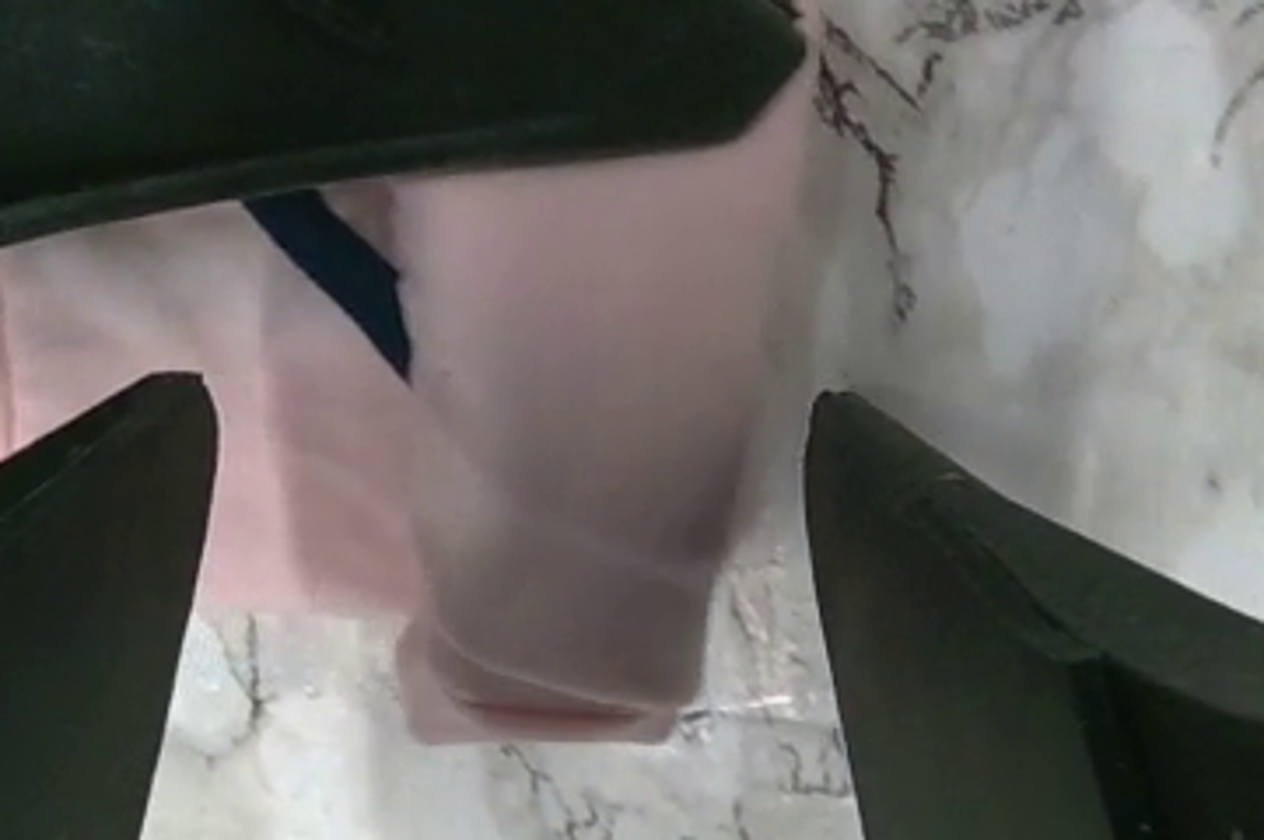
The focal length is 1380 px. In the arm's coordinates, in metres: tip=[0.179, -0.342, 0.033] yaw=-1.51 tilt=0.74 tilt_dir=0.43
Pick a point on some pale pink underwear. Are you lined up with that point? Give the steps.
Pale pink underwear: at (593, 274)
Where the gripper would land if it went straight down: (489, 427)
Offset right in the picture: about 0.013 m
Offset up in the picture: about 0.019 m
Picture right, in the arm's axes = (cos(yaw), sin(yaw)) = (cos(-1.51), sin(-1.51)) = (0.061, -0.998)
Picture up, in the arm's axes = (-sin(yaw), cos(yaw)) = (0.998, 0.061)
Move = offset right * picture right + offset up * picture up = 0.013 * (0.061, -0.998) + 0.019 * (0.998, 0.061) = (0.020, -0.012) m
Goal = tip + move = (0.179, -0.342) + (0.020, -0.012) = (0.199, -0.354) m
Length of the move = sqrt(0.020^2 + (-0.012)^2) = 0.023 m
Lined up (within 0.02 m)? 0.023 >= 0.02, so no
